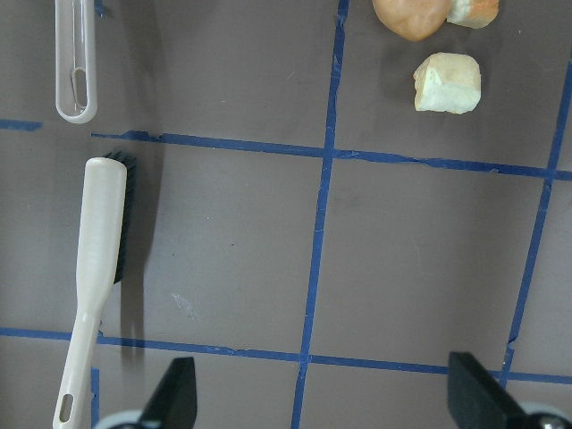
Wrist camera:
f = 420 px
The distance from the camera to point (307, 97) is 426 mm.
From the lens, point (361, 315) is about 475 mm away.
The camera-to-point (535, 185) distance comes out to 442 mm.
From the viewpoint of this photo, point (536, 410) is 499 mm away.
